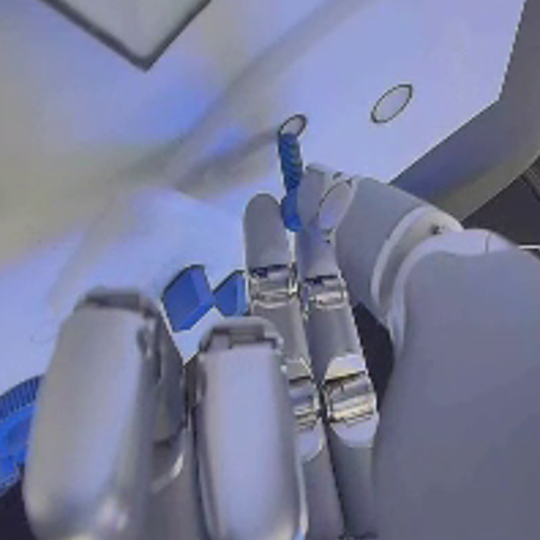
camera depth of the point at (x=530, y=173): 569 millimetres
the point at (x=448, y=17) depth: 125 millimetres
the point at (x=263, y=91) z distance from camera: 117 millimetres
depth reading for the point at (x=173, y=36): 68 millimetres
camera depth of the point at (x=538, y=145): 432 millimetres
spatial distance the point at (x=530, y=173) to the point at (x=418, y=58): 607 millimetres
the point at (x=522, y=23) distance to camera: 148 millimetres
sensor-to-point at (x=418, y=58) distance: 141 millimetres
